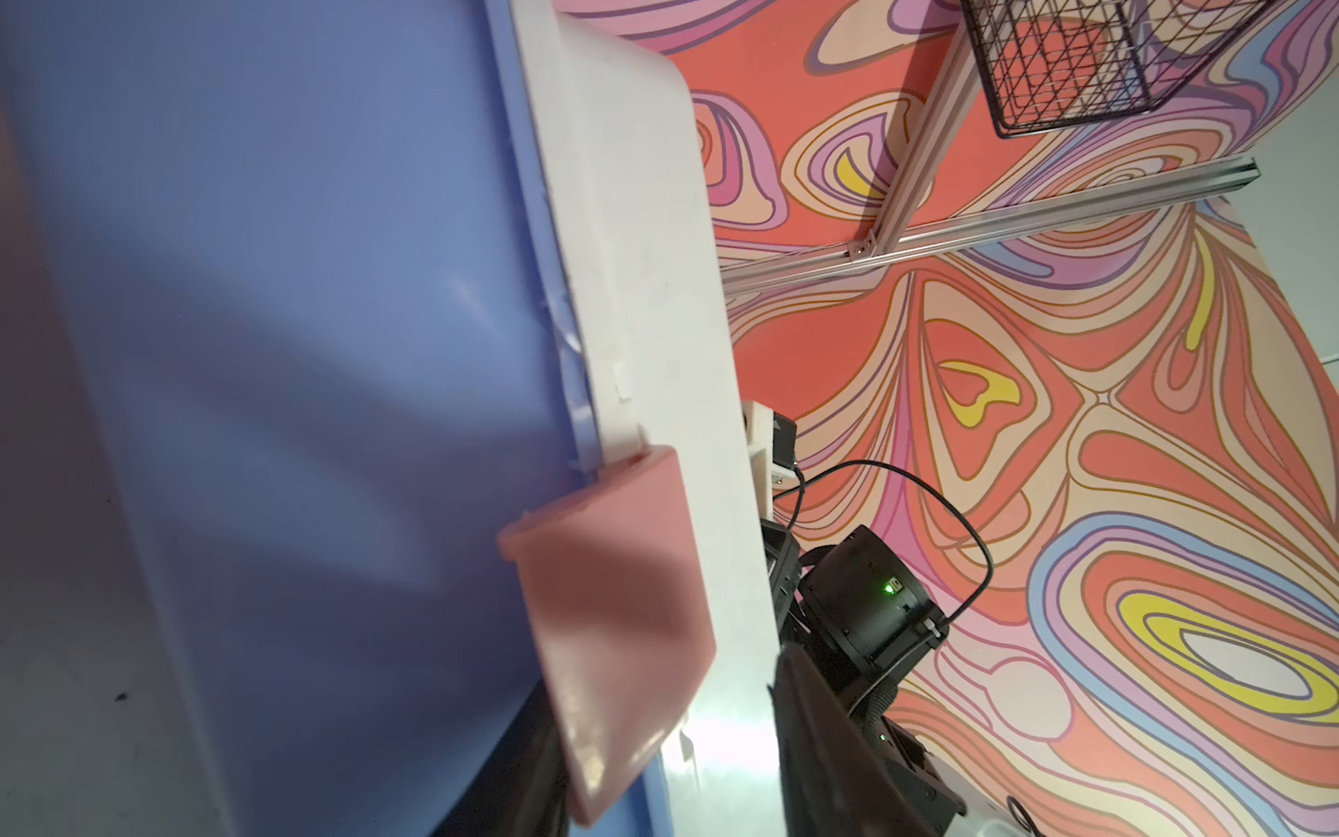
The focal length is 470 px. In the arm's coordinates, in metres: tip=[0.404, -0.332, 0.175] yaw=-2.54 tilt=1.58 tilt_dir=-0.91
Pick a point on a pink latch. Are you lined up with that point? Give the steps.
Pink latch: pixel (615, 615)
Going straight down, the gripper lands at: (669, 681)
Error right in the image: about -0.019 m
Error up in the image: about 0.000 m
Image right, in the arm's axes = (cos(yaw), sin(yaw)) = (cos(-2.54), sin(-2.54)) = (-0.824, -0.566)
Image up, in the arm's axes = (-sin(yaw), cos(yaw)) = (0.566, -0.824)
Move = error right * image right + error up * image up = -0.019 * (-0.824, -0.566) + 0.000 * (0.566, -0.824) = (0.016, 0.011) m
New position = tip + move = (0.404, -0.332) + (0.016, 0.011) = (0.420, -0.321) m
Length of the move = sqrt(0.016^2 + 0.011^2) = 0.019 m
Lined up (within 0.02 m)? 0.019 < 0.02, so yes
